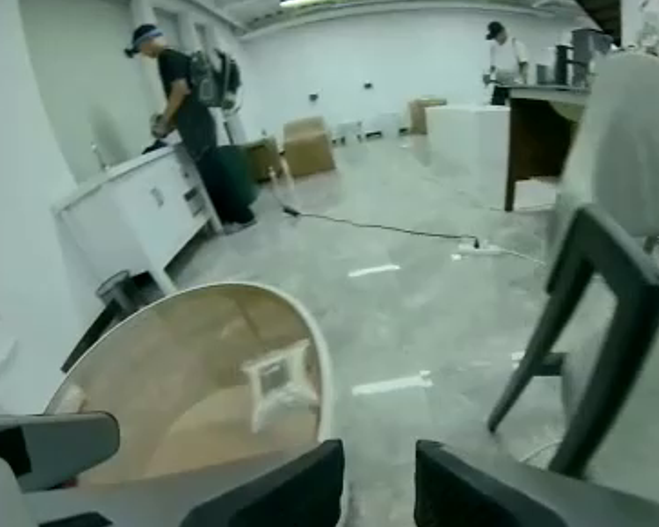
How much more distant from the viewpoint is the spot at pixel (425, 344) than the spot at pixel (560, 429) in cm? About 37.5 centimeters further away.
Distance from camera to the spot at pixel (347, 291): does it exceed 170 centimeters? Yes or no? No.
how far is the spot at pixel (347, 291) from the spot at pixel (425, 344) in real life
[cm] They're about 46.3 centimeters apart.
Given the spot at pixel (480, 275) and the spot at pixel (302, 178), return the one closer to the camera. The spot at pixel (480, 275), I think.
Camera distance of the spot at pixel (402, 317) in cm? Its depth is about 99.4 centimeters.
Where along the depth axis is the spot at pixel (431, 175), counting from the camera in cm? 250.8 centimeters, roughly.
